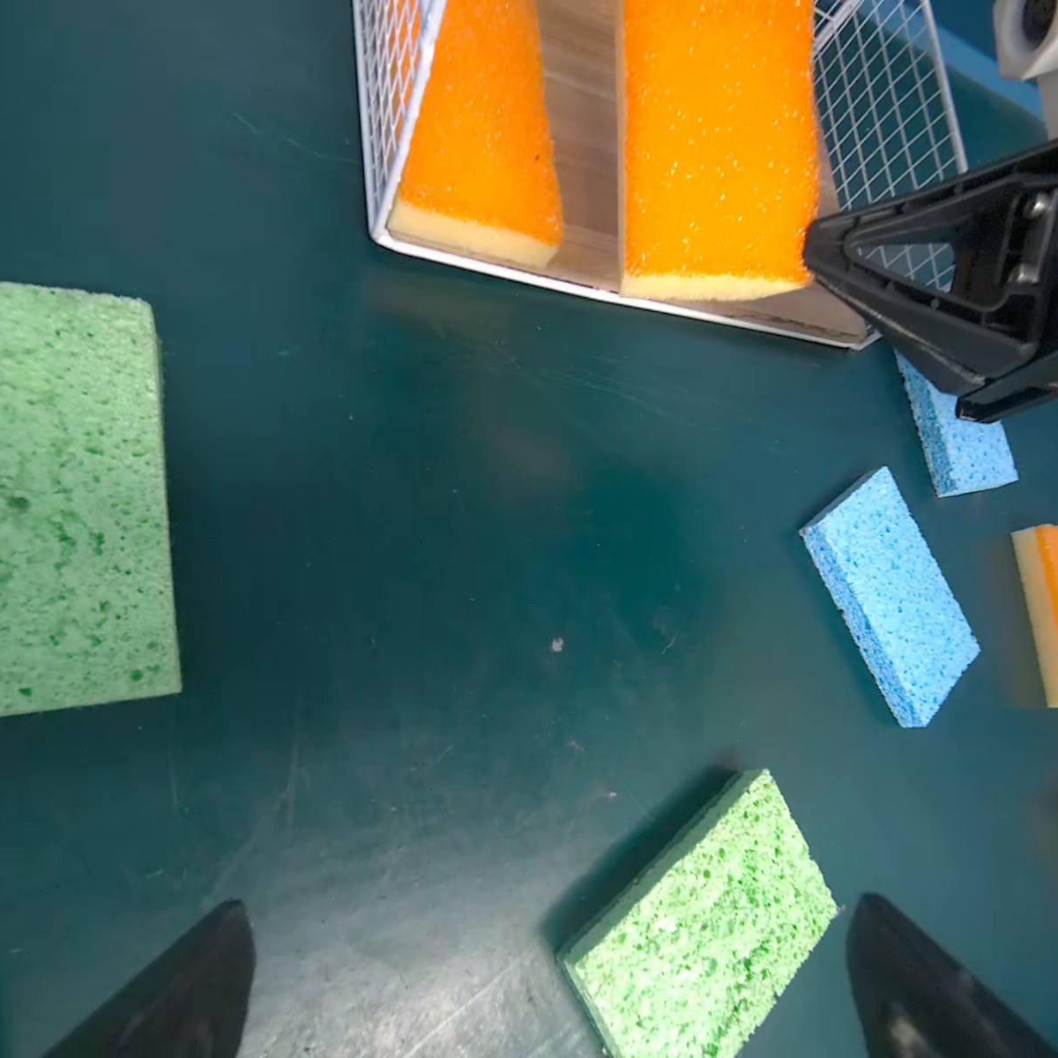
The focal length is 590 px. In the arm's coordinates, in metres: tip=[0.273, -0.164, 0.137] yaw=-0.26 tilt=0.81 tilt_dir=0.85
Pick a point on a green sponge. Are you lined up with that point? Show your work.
Green sponge: pixel (5, 563)
Where the gripper would land if it went straight down: (385, 824)
Error right in the picture ≈ -0.108 m
Error up in the picture ≈ 0.069 m
Picture right, in the arm's axes = (cos(yaw), sin(yaw)) = (cos(-0.26), sin(-0.26)) = (0.966, -0.257)
Picture up, in the arm's axes = (-sin(yaw), cos(yaw)) = (0.257, 0.966)
Move = error right * picture right + error up * picture up = -0.108 * (0.966, -0.257) + 0.069 * (0.257, 0.966) = (-0.087, 0.094) m
New position = tip + move = (0.273, -0.164) + (-0.087, 0.094) = (0.186, -0.070) m
Distance to move = sqrt((-0.087)^2 + 0.094^2) = 0.128 m
Lined up (within 0.02 m)? 0.128 >= 0.02, so no
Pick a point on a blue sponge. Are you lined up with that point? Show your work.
Blue sponge: pixel (863, 538)
Where the gripper would land if it went straight down: (385, 824)
Error right in the picture ≈ 0.244 m
Error up in the picture ≈ 0.124 m
Picture right, in the arm's axes = (cos(yaw), sin(yaw)) = (cos(-0.26), sin(-0.26)) = (0.966, -0.257)
Picture up, in the arm's axes = (-sin(yaw), cos(yaw)) = (0.257, 0.966)
Move = error right * picture right + error up * picture up = 0.244 * (0.966, -0.257) + 0.124 * (0.257, 0.966) = (0.268, 0.057) m
New position = tip + move = (0.273, -0.164) + (0.268, 0.057) = (0.541, -0.107) m
Distance to move = sqrt(0.268^2 + 0.057^2) = 0.274 m
Lined up (within 0.02 m)? 0.274 >= 0.02, so no
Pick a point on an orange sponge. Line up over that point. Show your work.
Orange sponge: pixel (716, 93)
Where the gripper would land if it went straight down: (385, 824)
Error right in the picture ≈ 0.079 m
Error up in the picture ≈ 0.230 m
Picture right, in the arm's axes = (cos(yaw), sin(yaw)) = (cos(-0.26), sin(-0.26)) = (0.966, -0.257)
Picture up, in the arm's axes = (-sin(yaw), cos(yaw)) = (0.257, 0.966)
Move = error right * picture right + error up * picture up = 0.079 * (0.966, -0.257) + 0.230 * (0.257, 0.966) = (0.135, 0.202) m
New position = tip + move = (0.273, -0.164) + (0.135, 0.202) = (0.408, 0.038) m
Distance to move = sqrt(0.135^2 + 0.202^2) = 0.243 m
Lined up to begin with (within 0.02 m)? 0.243 >= 0.02, so no
